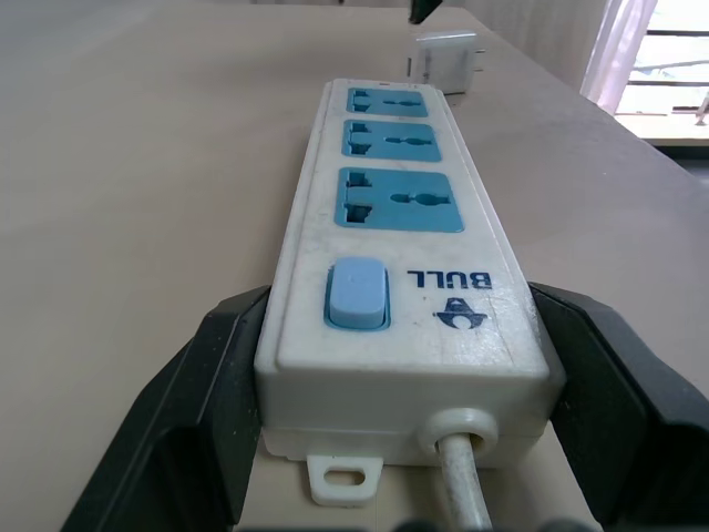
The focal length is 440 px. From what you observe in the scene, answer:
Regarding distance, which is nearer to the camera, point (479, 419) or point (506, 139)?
point (479, 419)

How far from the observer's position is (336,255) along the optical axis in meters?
0.104

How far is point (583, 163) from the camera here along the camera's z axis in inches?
8.92

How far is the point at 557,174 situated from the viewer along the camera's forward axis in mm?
217

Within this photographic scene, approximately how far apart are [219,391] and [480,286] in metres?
0.059

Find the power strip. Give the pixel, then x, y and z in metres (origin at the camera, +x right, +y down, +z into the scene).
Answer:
(409,278), at (0.012, 0.003, 0.098)

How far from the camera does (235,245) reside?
0.162 meters

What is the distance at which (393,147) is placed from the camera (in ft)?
0.507

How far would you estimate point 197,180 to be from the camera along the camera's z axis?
19.9 cm

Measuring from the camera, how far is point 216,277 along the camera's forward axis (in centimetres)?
14.7

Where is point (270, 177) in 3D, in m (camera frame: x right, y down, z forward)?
(-0.039, -0.041, 0.203)

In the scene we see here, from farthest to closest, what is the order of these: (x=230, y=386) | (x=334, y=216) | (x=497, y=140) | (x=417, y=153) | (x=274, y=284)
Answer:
(x=497, y=140)
(x=417, y=153)
(x=334, y=216)
(x=274, y=284)
(x=230, y=386)

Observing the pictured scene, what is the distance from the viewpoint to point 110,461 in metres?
0.059

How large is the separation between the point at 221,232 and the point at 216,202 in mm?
23

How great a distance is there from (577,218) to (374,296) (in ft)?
0.447

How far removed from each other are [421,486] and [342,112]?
5.60 inches

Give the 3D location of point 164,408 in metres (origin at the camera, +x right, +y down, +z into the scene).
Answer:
(-0.028, 0.021, 0.063)

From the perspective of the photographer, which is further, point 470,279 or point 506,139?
point 506,139
